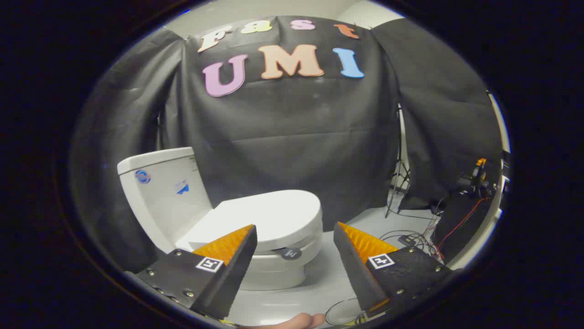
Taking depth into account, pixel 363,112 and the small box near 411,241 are 36.2 in apart.
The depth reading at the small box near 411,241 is 22.0 in.
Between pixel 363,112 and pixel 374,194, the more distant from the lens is pixel 374,194.
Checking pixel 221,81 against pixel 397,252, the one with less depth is pixel 397,252.
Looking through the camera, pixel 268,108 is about 29.6 in away.
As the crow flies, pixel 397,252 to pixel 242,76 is 39.3 in.
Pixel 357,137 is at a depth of 31.6 in.
